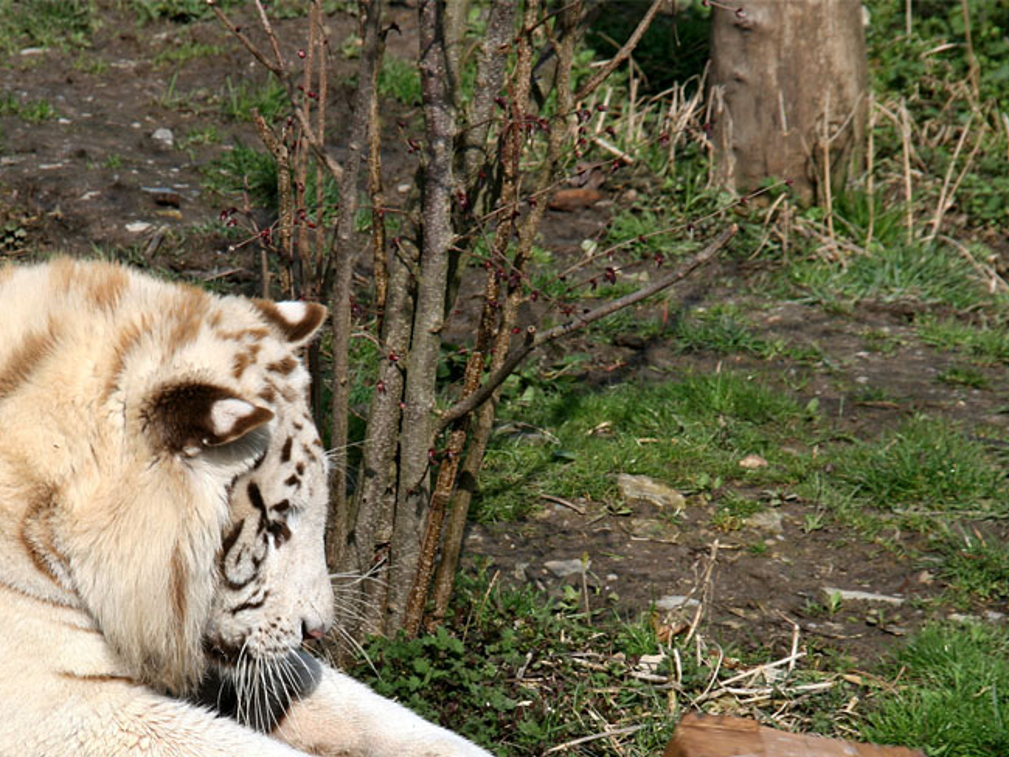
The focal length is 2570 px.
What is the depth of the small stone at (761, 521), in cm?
827.3
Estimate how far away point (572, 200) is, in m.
12.437
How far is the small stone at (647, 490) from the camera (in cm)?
850.0
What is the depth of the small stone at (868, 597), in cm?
758.2
